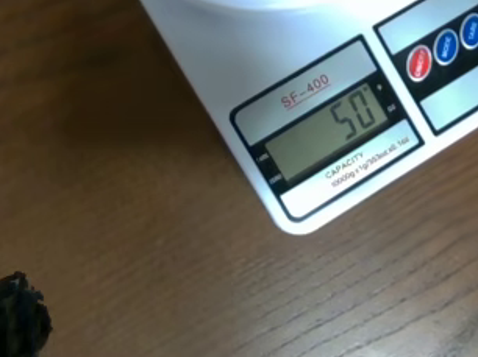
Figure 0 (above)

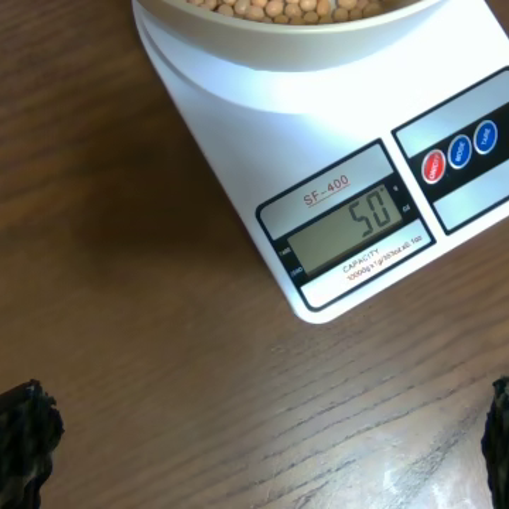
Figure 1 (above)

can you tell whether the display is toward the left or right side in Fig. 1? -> Right
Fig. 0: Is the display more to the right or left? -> Right
